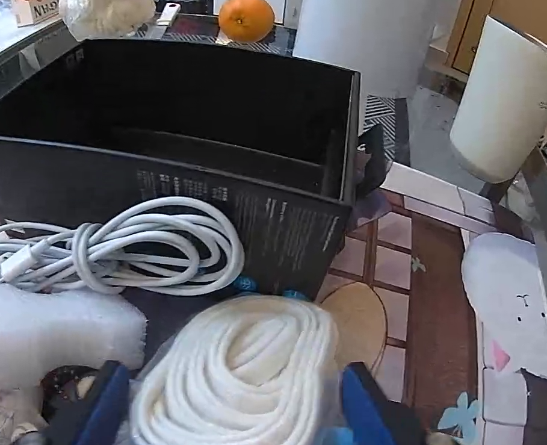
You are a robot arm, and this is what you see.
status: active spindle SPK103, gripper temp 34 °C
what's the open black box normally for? Holding or storing things
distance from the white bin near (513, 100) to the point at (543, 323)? 16 cm
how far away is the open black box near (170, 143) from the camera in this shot 24 cm
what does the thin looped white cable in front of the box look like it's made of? It looks like wire with a white plastic or rubber coating.
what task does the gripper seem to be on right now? Picking up a bagged white coil
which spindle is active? The active spindle is SPK103.
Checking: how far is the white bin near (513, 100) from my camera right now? 22 cm
